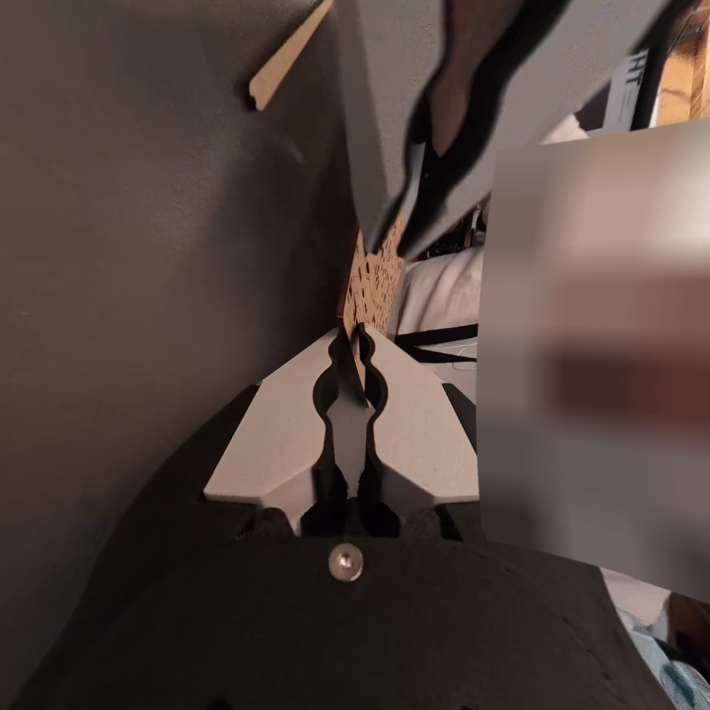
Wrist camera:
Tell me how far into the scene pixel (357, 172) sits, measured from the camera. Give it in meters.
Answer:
0.081 m.
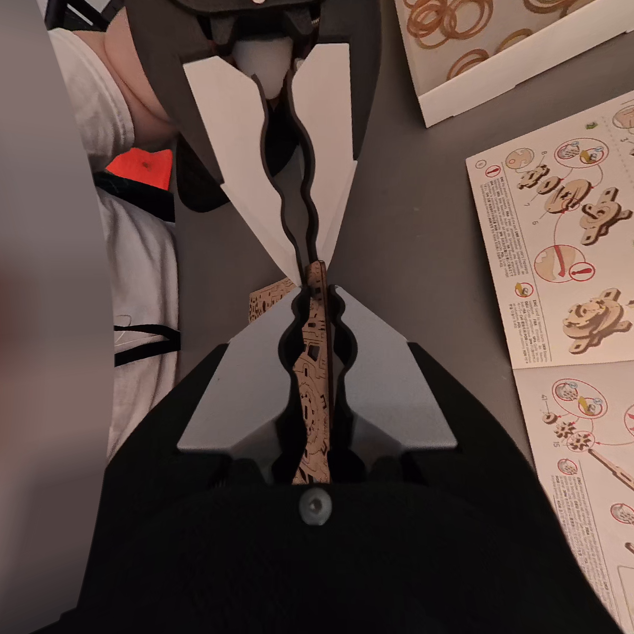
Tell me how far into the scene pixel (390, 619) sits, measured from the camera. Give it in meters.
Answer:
0.039 m.
